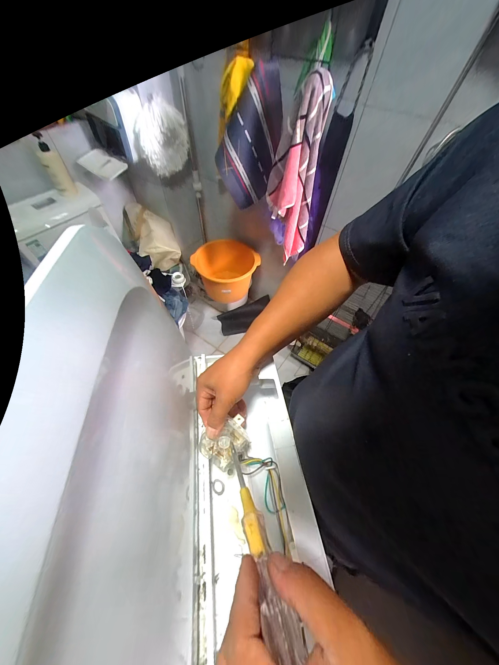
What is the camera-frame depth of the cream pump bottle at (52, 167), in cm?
77.9
